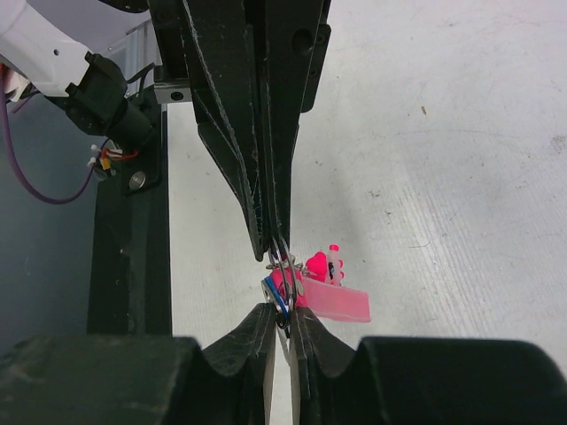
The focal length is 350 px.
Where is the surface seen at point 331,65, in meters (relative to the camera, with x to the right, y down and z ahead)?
(0.065, -0.189, 0.451)

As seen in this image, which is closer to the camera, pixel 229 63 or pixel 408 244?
pixel 229 63

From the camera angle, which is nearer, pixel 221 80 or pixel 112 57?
pixel 221 80

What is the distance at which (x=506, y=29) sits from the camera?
1.172 feet

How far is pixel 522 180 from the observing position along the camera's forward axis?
0.982 ft

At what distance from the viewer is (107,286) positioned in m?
0.47

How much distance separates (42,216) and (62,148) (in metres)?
0.12

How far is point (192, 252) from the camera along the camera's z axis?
443 millimetres

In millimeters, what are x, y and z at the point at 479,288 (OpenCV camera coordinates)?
(164, 64, 286)

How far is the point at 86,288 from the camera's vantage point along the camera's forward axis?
46.6 cm

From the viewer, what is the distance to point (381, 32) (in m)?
0.43

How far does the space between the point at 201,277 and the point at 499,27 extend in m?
0.43

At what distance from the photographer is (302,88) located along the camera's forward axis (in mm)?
120

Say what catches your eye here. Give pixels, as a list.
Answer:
- blue key (276,295)
- thin silvery keyring (285,262)
- pink keys (325,285)

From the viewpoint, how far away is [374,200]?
0.36 meters

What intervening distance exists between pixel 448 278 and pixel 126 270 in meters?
0.39

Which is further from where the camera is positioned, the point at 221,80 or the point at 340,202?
the point at 340,202

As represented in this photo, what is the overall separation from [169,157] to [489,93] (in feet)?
1.39
